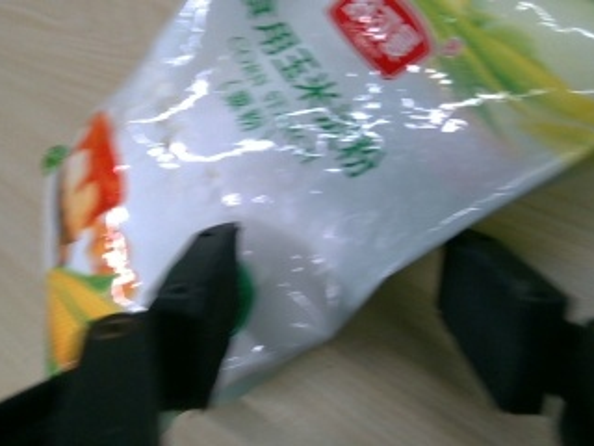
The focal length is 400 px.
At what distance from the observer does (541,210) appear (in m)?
0.126

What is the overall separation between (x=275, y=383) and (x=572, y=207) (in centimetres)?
11.0

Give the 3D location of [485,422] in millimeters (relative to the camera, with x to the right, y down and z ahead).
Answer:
(53, 56, 112)

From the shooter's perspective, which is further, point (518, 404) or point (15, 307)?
point (15, 307)

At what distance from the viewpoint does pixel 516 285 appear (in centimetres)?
7.1

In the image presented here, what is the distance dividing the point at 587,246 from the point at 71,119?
9.21 inches

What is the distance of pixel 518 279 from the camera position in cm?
7.2

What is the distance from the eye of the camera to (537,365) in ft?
0.223

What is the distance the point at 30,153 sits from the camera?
214 mm

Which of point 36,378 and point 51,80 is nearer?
point 36,378

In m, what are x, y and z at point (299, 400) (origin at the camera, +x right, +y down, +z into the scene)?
(0.001, 0.058, 0.131)

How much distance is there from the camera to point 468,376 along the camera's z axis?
118 millimetres

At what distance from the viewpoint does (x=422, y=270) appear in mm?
132

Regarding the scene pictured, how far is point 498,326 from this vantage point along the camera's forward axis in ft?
0.241

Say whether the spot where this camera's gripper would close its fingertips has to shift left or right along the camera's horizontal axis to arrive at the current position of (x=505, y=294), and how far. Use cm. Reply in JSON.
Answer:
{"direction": "right", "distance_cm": 2.7}

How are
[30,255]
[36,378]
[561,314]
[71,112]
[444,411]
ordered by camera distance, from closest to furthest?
[561,314] → [444,411] → [36,378] → [30,255] → [71,112]

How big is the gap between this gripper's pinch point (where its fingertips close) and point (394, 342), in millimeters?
41

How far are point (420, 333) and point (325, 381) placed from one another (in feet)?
0.112

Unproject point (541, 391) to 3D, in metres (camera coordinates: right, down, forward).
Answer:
(0.042, 0.029, 0.069)

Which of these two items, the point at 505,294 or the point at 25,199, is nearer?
the point at 505,294

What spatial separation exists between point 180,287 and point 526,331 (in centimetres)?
6.0

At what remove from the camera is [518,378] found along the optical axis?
0.069 m

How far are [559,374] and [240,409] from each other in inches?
3.96

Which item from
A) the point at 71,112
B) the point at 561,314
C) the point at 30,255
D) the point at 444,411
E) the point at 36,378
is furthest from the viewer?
the point at 71,112

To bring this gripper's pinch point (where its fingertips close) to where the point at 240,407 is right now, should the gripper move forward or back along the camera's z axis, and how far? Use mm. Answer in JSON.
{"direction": "forward", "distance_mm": 24}

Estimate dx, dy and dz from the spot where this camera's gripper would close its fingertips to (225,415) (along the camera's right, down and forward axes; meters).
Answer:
(-0.034, 0.059, 0.025)

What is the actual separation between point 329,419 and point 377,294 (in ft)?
0.138
